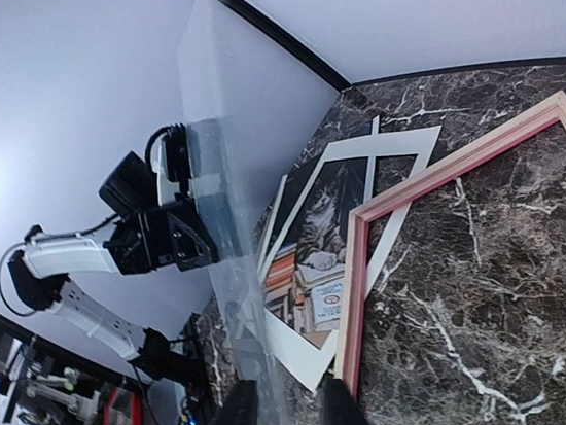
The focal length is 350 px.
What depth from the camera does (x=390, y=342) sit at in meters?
0.356

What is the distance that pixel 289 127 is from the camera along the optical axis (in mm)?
875

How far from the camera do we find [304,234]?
62.8 cm

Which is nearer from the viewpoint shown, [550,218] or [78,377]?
[550,218]

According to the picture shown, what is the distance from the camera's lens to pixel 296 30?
2.492 feet

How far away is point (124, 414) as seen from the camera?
906 millimetres

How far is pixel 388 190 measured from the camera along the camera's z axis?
0.456 m

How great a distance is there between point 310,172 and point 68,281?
525mm

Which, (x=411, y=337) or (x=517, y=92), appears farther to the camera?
(x=517, y=92)

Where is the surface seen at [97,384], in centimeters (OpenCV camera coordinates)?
(-83.3, 76.5, 130.1)

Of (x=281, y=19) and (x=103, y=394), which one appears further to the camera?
(x=103, y=394)

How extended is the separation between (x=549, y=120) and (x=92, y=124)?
33.43 inches

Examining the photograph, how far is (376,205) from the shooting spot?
0.469m

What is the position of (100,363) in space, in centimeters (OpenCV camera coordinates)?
(-50.8, 41.8, 82.9)

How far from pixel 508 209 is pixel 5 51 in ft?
3.312

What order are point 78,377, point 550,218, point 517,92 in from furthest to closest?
point 78,377 > point 517,92 > point 550,218

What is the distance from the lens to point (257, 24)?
782mm

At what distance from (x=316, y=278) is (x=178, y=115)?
0.515 metres

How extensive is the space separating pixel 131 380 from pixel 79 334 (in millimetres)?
200

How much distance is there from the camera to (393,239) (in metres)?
0.438

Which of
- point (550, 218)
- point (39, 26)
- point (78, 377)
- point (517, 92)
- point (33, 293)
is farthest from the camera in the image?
point (78, 377)

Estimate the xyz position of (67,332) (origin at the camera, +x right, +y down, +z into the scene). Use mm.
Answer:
(-573, 317, 780)

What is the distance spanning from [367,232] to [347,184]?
128mm
